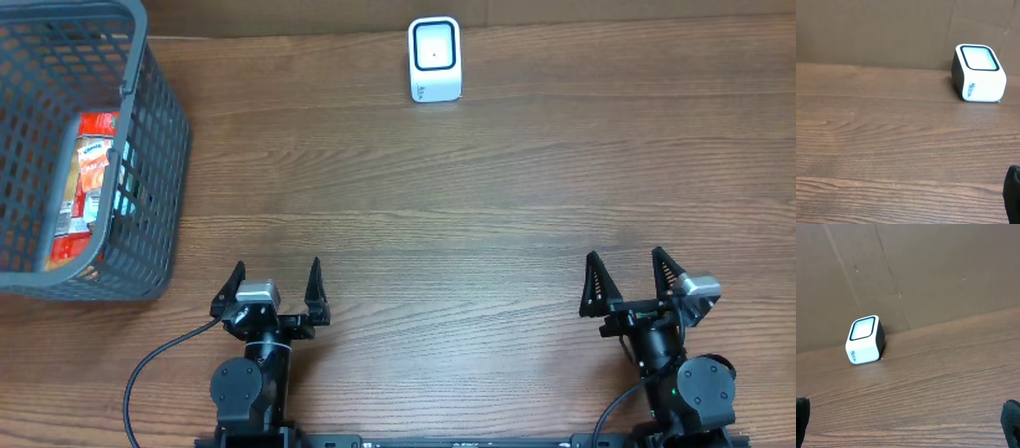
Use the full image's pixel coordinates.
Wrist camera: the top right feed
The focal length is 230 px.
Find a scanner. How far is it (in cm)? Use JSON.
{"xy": [979, 73], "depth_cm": 45.7}
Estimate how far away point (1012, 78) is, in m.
0.585
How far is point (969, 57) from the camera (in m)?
0.486
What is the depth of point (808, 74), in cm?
54.5
